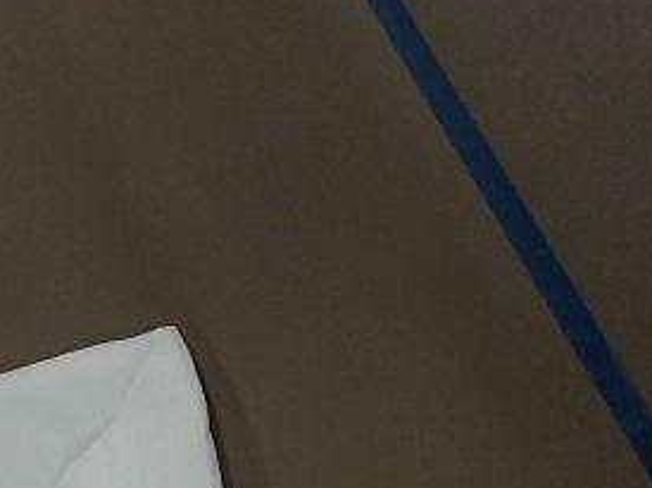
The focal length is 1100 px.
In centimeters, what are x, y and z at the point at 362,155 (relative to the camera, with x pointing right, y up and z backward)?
(1.2, 3.0, -37.9)

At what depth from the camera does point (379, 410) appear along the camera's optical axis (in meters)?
0.37

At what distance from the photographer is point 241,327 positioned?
1.289 feet

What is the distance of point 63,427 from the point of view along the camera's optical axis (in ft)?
1.38

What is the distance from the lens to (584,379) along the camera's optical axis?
13.30 inches

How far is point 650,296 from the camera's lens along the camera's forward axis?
13.08 inches

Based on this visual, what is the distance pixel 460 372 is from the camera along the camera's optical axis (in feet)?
1.17

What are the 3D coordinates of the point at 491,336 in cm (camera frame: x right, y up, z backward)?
(5.3, -3.0, -35.2)

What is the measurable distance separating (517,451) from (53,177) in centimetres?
21.3

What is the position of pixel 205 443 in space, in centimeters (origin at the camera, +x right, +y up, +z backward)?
(-4.3, -7.2, -39.1)

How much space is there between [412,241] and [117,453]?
0.456ft

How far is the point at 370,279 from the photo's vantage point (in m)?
0.37

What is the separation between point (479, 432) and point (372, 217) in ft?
0.27

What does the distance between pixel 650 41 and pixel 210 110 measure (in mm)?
156

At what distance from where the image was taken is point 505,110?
1.179 ft

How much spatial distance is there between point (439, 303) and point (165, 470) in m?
0.12

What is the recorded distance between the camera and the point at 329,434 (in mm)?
373
